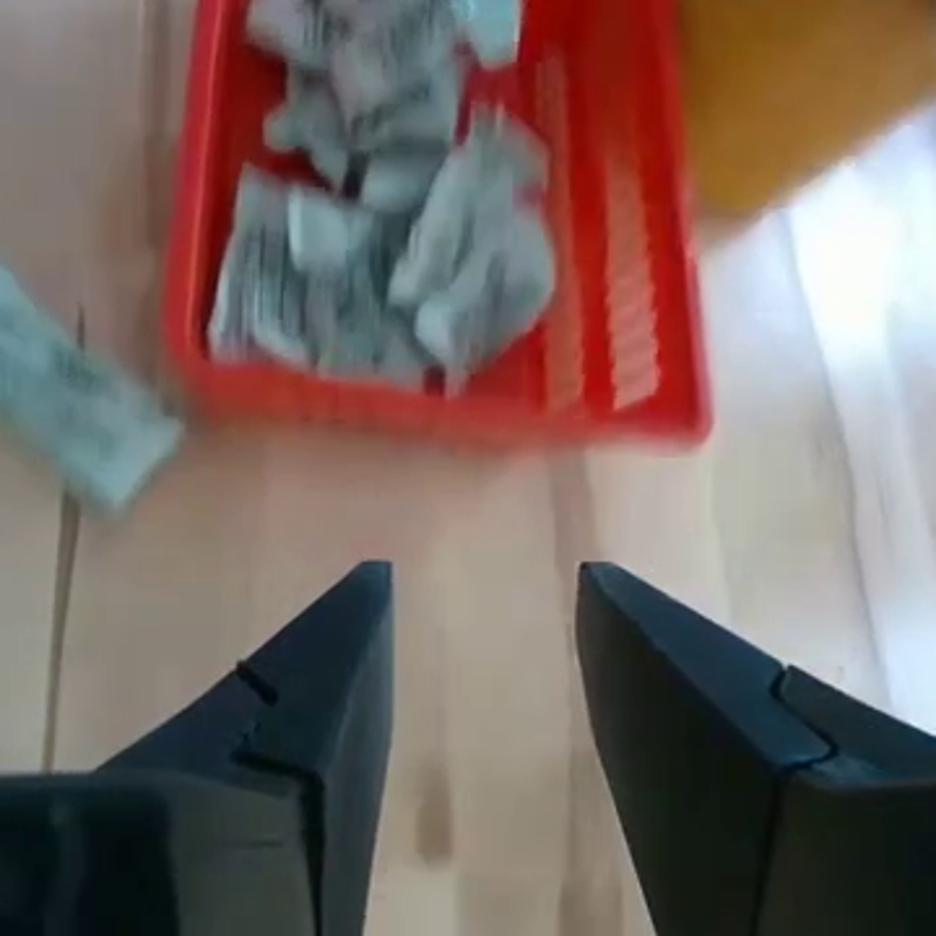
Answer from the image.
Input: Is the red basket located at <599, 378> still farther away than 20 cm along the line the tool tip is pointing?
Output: Nope.
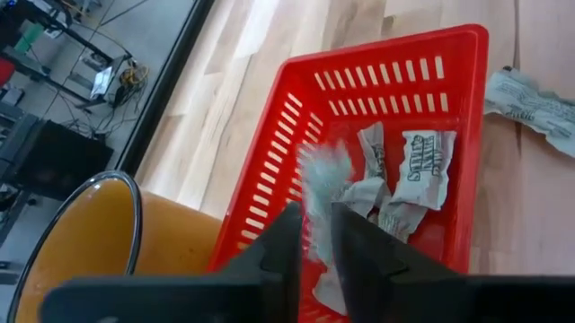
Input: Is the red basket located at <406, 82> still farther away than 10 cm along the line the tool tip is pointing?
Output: Nope.
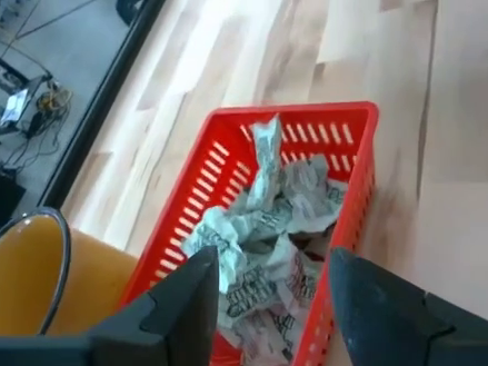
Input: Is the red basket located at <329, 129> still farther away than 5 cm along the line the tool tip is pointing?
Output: Yep.
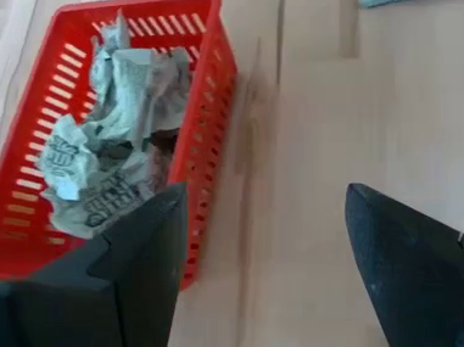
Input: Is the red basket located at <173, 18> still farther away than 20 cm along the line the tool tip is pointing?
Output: Nope.
